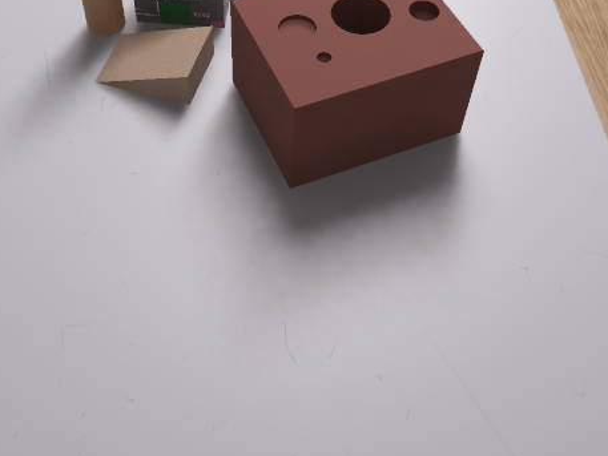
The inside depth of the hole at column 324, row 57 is 4 millimeters.
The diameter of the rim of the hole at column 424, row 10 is 18 millimeters.
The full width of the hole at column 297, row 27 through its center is 23 millimeters.
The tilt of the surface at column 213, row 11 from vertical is 0°.
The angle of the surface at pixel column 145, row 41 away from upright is 69°.
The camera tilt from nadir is 34°.
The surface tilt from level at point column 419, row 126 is 90°.
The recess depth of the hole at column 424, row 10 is 8 millimeters.
